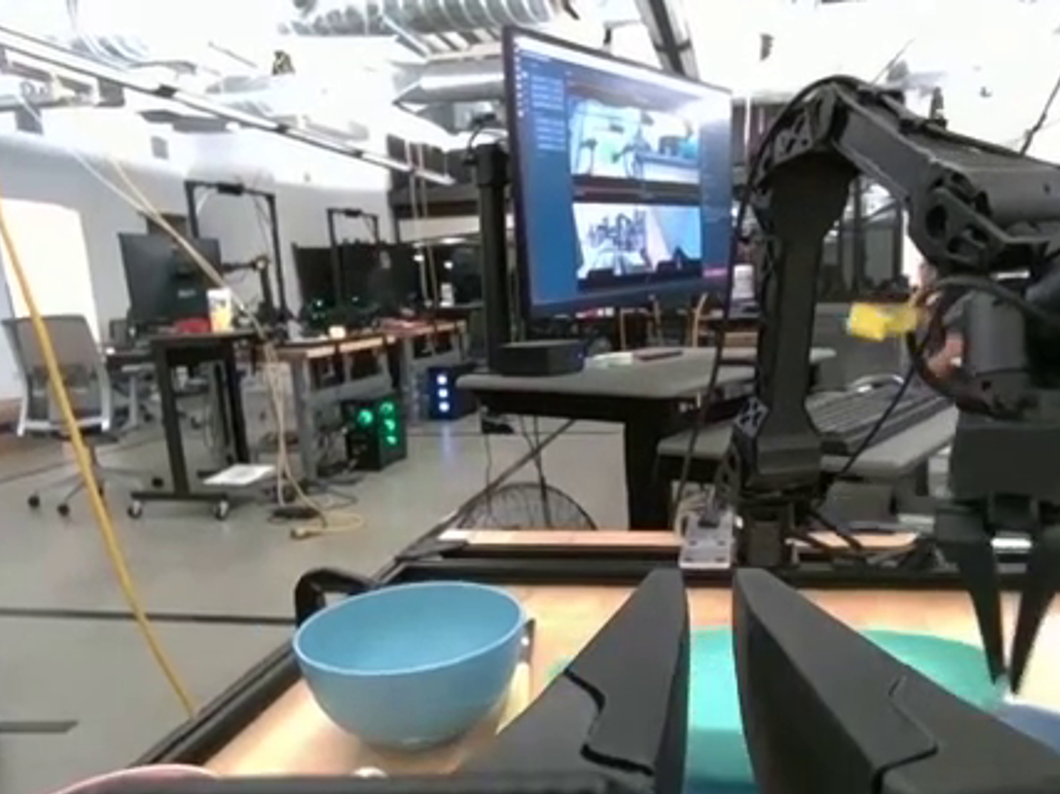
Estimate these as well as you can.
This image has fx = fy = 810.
Would you mind estimating how wide the blue bowl located at 388,691 is?
Answer: about 0.130 m
What's the distance from my viewpoint to the blue bowl located at 388,691?
Answer: about 0.479 m
